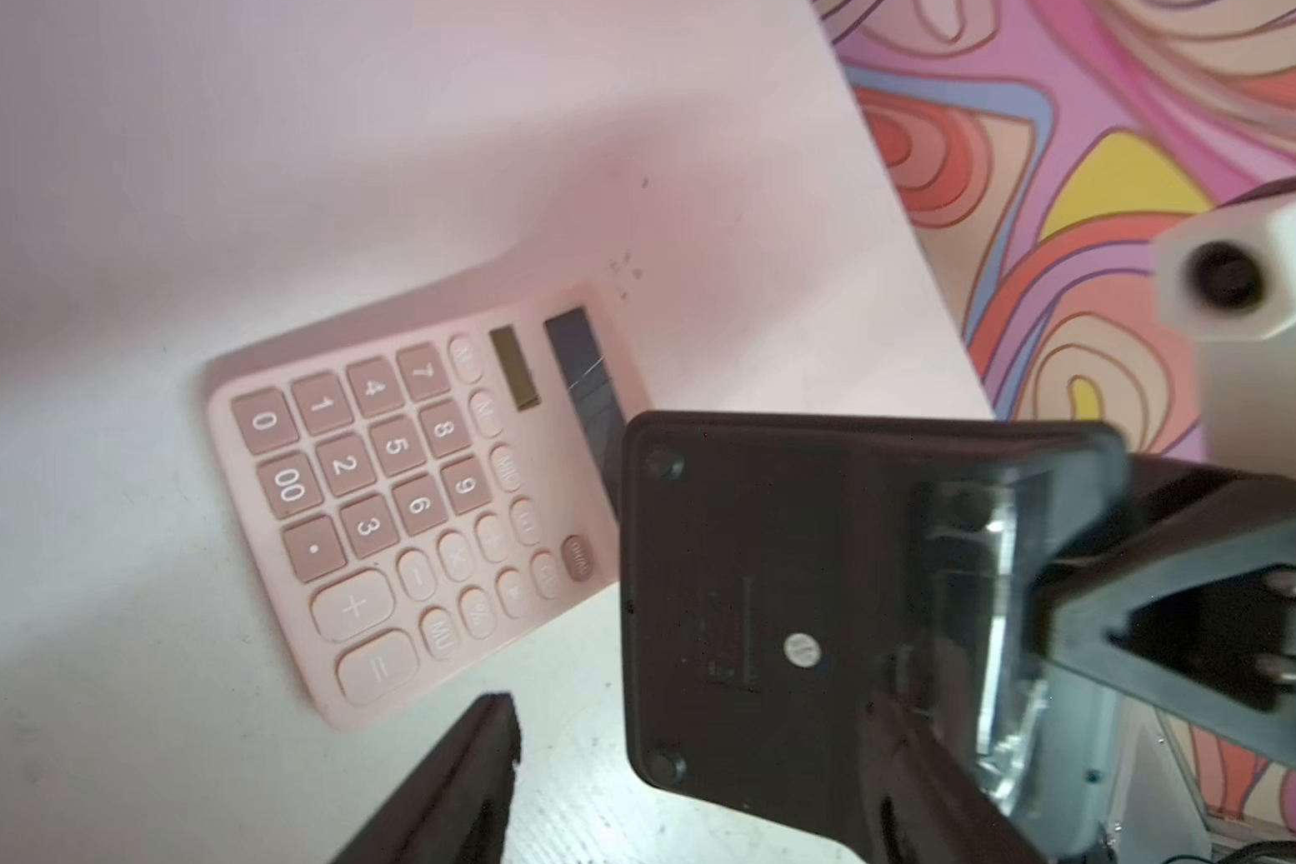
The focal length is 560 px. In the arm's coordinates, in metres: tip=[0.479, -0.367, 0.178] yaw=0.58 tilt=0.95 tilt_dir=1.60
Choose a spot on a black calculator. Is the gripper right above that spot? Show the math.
Black calculator: at (753, 606)
Spot straight below the gripper: (458, 659)
Error right in the image ≈ 0.060 m
Error up in the image ≈ 0.017 m
Image right, in the arm's axes = (cos(yaw), sin(yaw)) = (cos(0.58), sin(0.58)) = (0.836, 0.548)
Image up, in the arm's axes = (-sin(yaw), cos(yaw)) = (-0.548, 0.836)
Move = error right × image right + error up × image up = 0.060 × (0.836, 0.548) + 0.017 × (-0.548, 0.836) = (0.041, 0.047) m
New position = tip + move = (0.479, -0.367) + (0.041, 0.047) = (0.520, -0.320) m
Distance to move = √(0.041² + 0.047²) = 0.062 m
Lined up (within 0.02 m)? 0.062 ≥ 0.02, so no
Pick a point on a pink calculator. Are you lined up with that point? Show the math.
Pink calculator: at (416, 510)
Spot straight below the gripper: (458, 659)
Error right in the image ≈ -0.020 m
Error up in the image ≈ 0.048 m
Image right, in the arm's axes = (cos(yaw), sin(yaw)) = (cos(0.58), sin(0.58)) = (0.836, 0.548)
Image up, in the arm's axes = (-sin(yaw), cos(yaw)) = (-0.548, 0.836)
Move = error right × image right + error up × image up = -0.020 × (0.836, 0.548) + 0.048 × (-0.548, 0.836) = (-0.043, 0.029) m
New position = tip + move = (0.479, -0.367) + (-0.043, 0.029) = (0.436, -0.338) m
Distance to move = √((-0.043)² + 0.029²) = 0.052 m
Lined up (within 0.02 m)? 0.052 ≥ 0.02, so no
